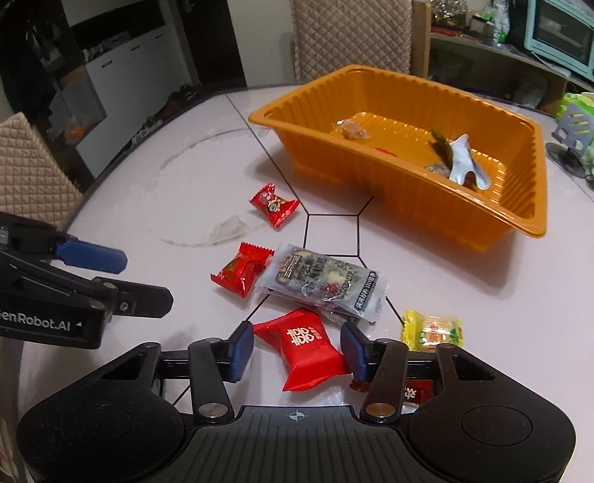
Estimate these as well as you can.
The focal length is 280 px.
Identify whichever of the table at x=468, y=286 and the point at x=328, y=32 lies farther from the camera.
the point at x=328, y=32
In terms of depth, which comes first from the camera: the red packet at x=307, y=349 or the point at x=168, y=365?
the point at x=168, y=365
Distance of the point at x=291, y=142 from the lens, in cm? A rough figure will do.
about 27 cm
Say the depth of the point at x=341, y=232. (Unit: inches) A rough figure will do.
about 10 in
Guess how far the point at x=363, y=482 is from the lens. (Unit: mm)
about 34 mm
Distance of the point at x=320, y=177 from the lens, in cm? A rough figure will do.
about 29 cm
